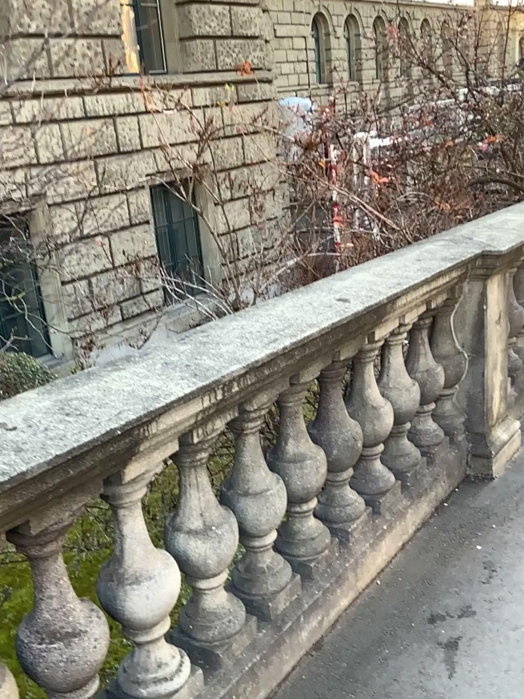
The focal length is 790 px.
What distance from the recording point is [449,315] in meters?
3.45

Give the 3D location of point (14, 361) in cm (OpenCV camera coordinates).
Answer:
(-61, 3, 193)

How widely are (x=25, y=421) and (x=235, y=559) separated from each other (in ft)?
3.33

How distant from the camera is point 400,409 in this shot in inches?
123

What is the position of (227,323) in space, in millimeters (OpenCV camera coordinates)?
(-96, -72, 2224)

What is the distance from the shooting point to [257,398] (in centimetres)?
219

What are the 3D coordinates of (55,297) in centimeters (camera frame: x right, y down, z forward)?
(-57, -14, 218)

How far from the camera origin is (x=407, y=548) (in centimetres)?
305

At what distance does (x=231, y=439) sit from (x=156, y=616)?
504mm

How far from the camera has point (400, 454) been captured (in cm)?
312

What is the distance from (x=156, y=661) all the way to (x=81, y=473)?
0.68 m

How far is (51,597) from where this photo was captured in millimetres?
1649

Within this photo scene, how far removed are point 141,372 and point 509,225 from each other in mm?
2377

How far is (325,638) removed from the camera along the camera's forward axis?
2.52 m

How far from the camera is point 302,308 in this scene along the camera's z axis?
236 centimetres

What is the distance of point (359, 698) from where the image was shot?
225cm
